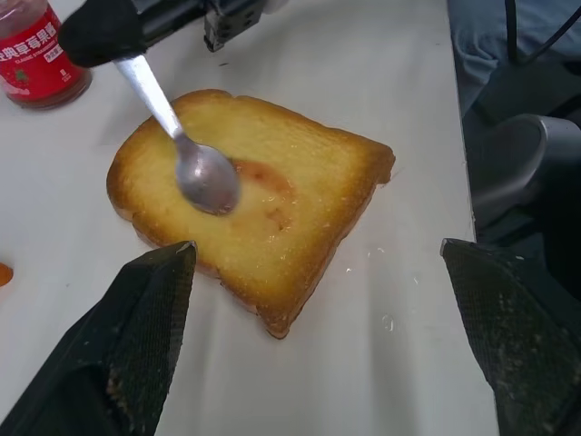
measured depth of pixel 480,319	8 cm.
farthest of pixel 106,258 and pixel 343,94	Pixel 343,94.
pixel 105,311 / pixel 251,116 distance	16 cm.
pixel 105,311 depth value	6 cm.
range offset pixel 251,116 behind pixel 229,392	6 cm.
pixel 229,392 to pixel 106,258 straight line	9 cm.
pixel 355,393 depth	15 cm.
